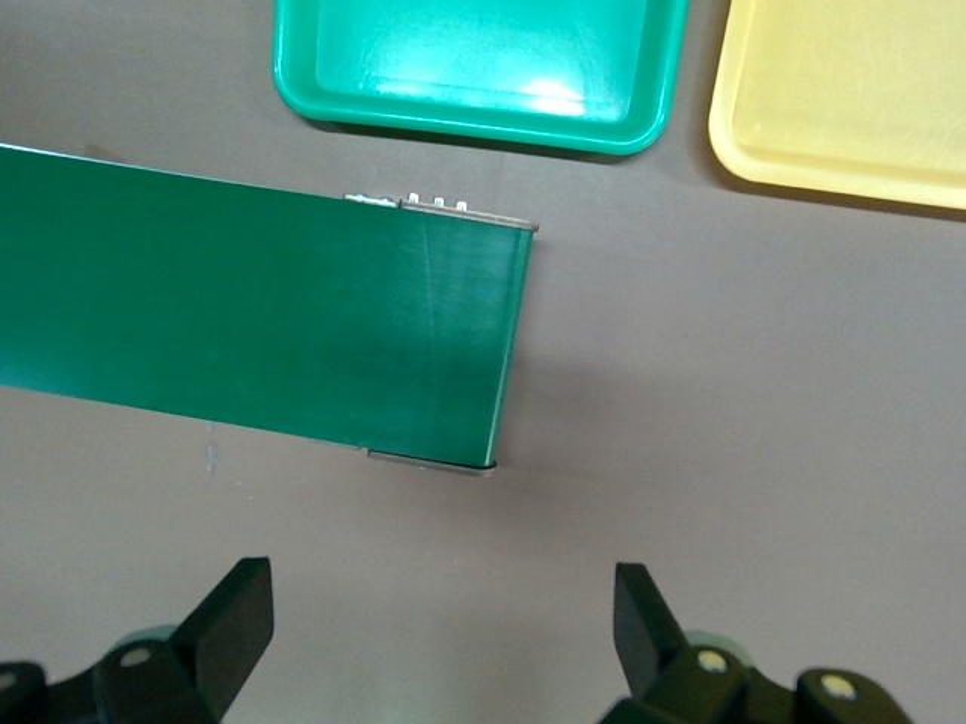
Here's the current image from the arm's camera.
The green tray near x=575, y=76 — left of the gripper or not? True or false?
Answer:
False
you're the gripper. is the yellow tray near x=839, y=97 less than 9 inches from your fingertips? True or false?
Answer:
False
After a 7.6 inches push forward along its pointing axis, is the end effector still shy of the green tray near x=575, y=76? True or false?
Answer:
True
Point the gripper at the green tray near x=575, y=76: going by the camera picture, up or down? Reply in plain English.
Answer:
In the camera picture, the vertical way to aim at the green tray near x=575, y=76 is up.
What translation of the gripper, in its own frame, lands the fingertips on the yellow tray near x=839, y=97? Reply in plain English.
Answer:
The fingertips will meet the yellow tray near x=839, y=97 after a gripper-frame move of 9.5 inches right, 8.2 inches up and 9.2 inches forward.
